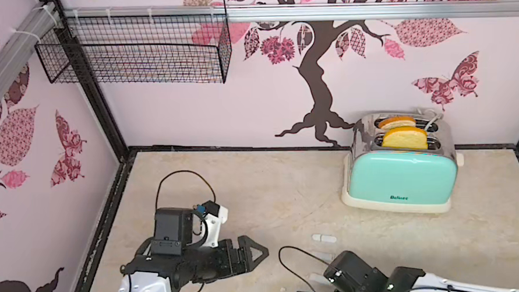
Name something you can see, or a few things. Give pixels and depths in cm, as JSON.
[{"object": "mint green toaster", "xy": [396, 164], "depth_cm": 98.3}]
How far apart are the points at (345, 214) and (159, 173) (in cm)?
53.1
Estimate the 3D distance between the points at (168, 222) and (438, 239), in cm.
66.1
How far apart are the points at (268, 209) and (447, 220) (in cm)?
45.8
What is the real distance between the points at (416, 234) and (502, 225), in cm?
22.4
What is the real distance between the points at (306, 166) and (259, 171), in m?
0.13
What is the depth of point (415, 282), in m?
0.62
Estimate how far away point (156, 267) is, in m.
0.61
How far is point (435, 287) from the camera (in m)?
0.59
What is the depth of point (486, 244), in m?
1.03
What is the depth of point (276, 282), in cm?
99.2
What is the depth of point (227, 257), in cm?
75.3
